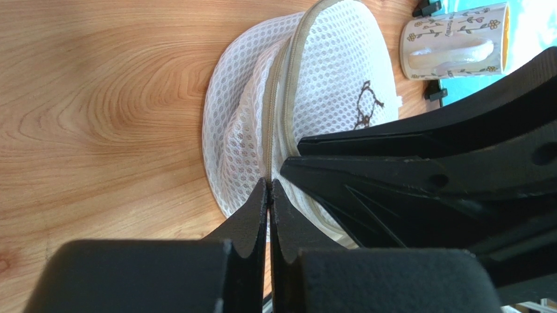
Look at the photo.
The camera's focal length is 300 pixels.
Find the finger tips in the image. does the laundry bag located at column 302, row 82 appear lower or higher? The laundry bag located at column 302, row 82 is higher in the image.
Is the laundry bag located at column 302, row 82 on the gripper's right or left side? The lateral correction needed for the laundry bag located at column 302, row 82 is to the right.
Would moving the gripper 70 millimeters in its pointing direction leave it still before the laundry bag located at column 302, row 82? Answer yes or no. No
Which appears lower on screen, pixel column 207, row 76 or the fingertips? In the image, the fingertips appear lower than pixel column 207, row 76.
